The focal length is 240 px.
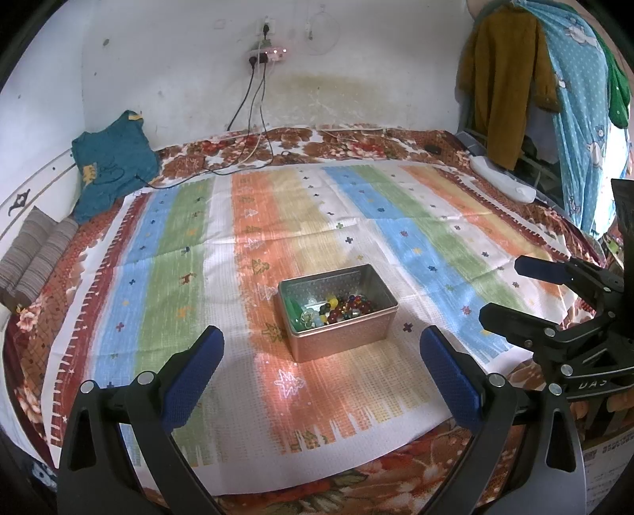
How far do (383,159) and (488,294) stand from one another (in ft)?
2.52

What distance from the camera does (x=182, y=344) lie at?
0.973 feet

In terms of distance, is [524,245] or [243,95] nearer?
[524,245]

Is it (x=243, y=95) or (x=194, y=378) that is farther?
(x=243, y=95)

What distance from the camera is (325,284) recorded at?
0.36 meters

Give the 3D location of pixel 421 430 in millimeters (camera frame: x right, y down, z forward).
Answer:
(115, 194, 212)

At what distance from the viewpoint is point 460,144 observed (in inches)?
43.51

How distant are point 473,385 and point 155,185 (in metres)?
0.98

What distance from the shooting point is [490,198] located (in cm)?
80.5

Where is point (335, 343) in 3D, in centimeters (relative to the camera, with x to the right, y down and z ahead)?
(1.7, 10.5, 29.8)

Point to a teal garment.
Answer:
(113, 166)

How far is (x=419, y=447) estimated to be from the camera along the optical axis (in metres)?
0.19

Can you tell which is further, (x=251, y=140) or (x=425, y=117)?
(x=425, y=117)

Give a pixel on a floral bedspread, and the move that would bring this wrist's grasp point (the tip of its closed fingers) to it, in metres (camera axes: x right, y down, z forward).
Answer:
[356, 143], offset (0.163, -0.579, 0.892)

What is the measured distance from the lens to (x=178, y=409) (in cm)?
6.3

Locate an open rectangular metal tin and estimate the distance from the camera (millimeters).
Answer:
[340,340], 298 millimeters

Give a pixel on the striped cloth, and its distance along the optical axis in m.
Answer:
(277, 221), 0.558 m

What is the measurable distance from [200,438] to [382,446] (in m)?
0.20

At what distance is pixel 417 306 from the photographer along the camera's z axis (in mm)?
369

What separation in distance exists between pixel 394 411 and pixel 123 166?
43.80 inches

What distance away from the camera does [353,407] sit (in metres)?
0.25
